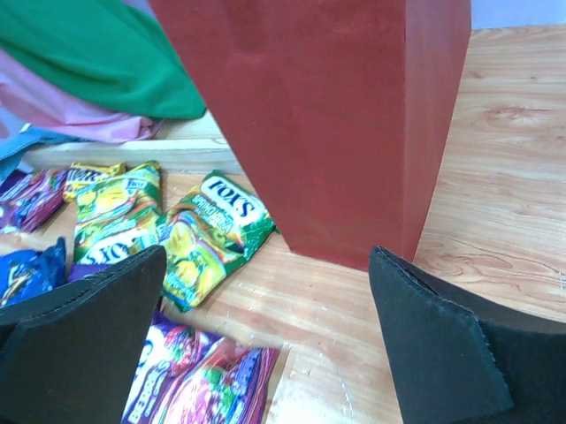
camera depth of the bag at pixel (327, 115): 0.16 metres
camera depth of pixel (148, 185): 0.46 metres
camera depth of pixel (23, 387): 0.07 metres
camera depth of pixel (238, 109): 0.19 metres
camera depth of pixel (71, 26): 0.46 metres
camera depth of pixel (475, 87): 0.40 metres
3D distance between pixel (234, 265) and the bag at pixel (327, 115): 0.24 metres
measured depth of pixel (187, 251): 0.37 metres
